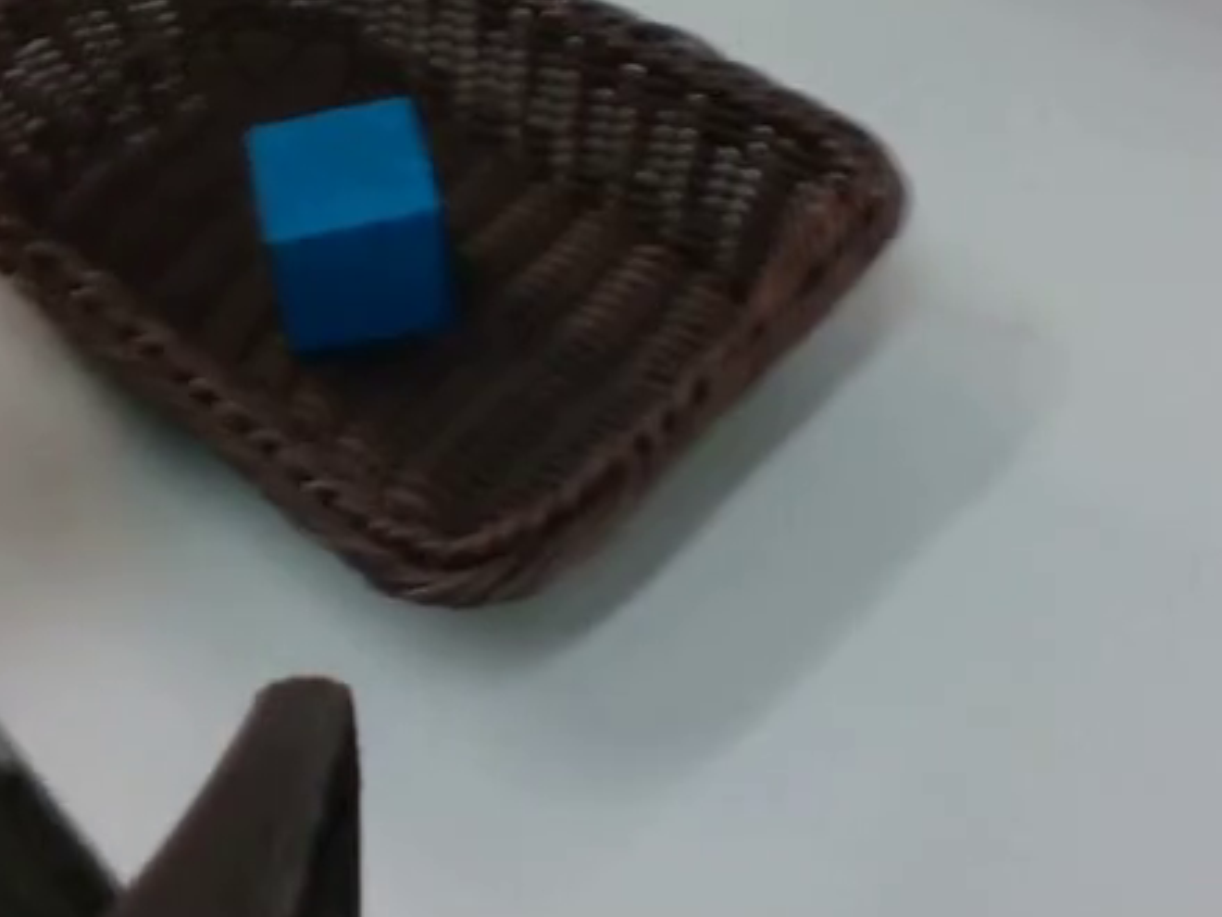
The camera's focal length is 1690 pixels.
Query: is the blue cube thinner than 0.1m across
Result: yes
